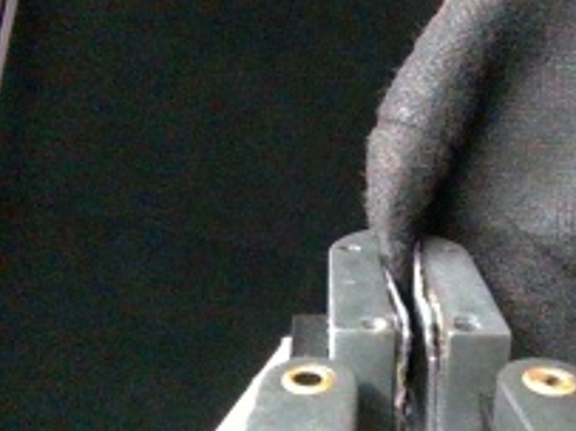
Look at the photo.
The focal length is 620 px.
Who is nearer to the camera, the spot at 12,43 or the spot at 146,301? the spot at 12,43
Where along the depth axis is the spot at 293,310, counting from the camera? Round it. 123 centimeters
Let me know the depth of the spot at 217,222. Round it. 115 centimeters
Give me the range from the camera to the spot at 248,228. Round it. 117 centimeters
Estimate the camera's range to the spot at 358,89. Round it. 117 centimeters
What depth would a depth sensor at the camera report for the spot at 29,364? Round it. 110 centimeters
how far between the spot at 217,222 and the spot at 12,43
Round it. 43 centimeters
